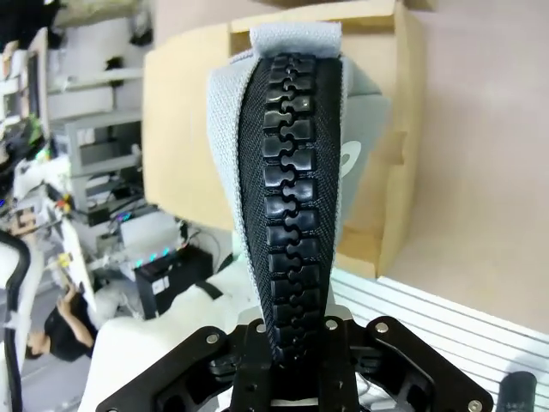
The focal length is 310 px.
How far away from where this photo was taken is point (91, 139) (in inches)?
91.41

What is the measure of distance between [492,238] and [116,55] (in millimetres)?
2931

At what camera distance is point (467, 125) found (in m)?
0.25

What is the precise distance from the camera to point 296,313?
8.1 cm

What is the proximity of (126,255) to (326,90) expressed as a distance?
2174 mm

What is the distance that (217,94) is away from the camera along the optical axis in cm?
8.5

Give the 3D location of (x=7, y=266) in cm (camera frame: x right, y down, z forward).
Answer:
(-39.4, 8.0, 33.6)

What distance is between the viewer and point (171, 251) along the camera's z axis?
2166mm

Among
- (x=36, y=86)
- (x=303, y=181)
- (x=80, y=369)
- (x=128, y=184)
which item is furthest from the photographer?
(x=80, y=369)

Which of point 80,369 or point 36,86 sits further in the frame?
point 80,369

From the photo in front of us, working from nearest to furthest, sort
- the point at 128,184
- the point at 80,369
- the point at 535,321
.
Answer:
the point at 535,321 → the point at 128,184 → the point at 80,369

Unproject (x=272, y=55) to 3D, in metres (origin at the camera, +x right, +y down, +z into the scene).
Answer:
(-0.001, -0.046, 0.084)

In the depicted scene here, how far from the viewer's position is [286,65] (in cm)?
7.7

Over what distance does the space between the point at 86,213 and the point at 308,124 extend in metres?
1.90

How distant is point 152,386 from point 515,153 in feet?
1.06

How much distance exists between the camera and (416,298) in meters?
0.47

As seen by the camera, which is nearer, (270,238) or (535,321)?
(270,238)

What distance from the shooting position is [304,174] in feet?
0.24

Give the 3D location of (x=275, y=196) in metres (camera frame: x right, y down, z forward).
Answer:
(0.000, -0.004, 0.073)

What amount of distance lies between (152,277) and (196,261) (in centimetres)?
33.3

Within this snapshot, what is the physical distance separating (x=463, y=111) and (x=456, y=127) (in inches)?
0.71

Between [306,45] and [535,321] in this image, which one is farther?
[535,321]

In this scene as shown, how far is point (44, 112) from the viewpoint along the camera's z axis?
4.109ft
